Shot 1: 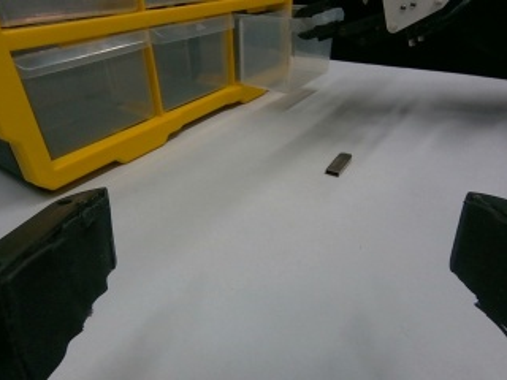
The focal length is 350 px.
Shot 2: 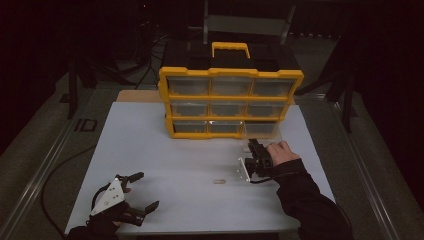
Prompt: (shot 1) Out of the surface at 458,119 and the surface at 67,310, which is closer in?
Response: surface at 67,310

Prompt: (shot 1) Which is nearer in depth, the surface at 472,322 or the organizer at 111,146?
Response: surface at 472,322

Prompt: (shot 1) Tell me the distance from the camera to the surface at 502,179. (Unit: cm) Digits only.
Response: 27.9

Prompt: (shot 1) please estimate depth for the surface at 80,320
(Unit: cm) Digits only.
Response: 7.7

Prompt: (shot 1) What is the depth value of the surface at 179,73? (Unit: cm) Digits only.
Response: 35.4

